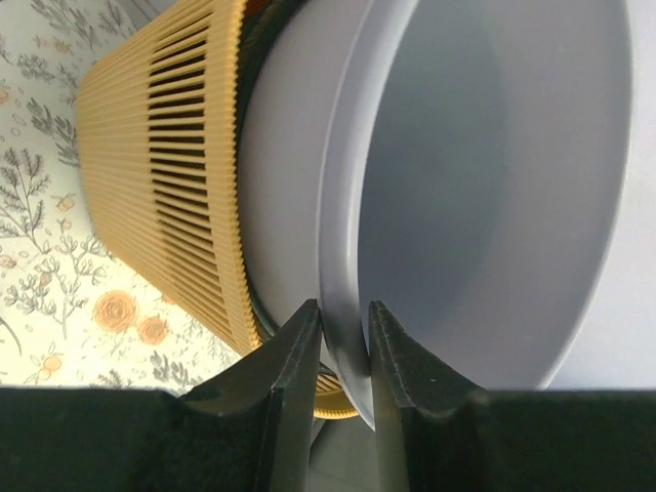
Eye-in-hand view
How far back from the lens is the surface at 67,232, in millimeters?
404
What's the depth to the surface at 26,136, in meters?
0.39
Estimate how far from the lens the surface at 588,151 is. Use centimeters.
26
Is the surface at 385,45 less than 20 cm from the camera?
Yep
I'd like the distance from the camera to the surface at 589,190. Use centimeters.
27
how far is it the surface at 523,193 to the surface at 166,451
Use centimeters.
29
